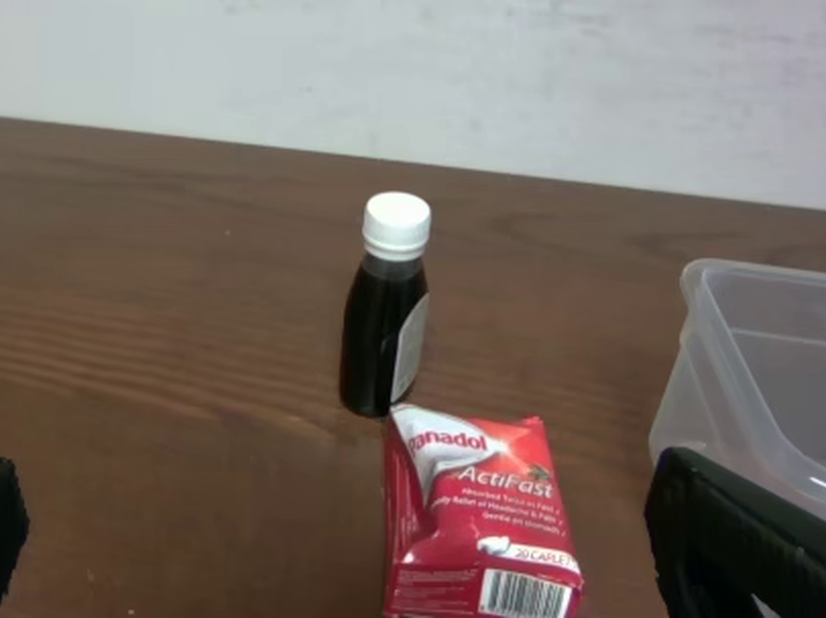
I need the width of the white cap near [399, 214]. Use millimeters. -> 28
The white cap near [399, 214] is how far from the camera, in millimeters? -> 295
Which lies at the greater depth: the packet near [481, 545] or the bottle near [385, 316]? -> bottle
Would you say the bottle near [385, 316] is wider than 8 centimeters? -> no
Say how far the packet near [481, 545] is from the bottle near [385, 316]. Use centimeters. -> 11.0
